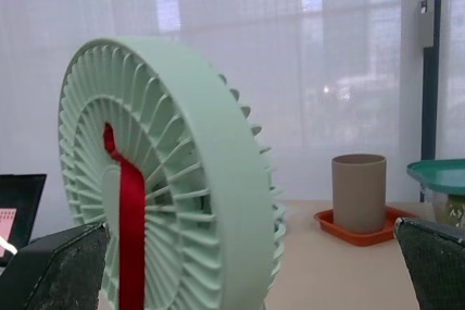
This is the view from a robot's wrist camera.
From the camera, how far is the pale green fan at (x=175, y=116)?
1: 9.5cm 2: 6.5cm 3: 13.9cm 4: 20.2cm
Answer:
3
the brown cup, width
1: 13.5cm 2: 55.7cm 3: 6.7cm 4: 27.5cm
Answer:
3
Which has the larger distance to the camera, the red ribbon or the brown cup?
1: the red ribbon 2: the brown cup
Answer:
2
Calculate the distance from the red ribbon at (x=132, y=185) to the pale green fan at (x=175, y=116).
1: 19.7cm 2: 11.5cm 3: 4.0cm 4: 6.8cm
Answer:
3
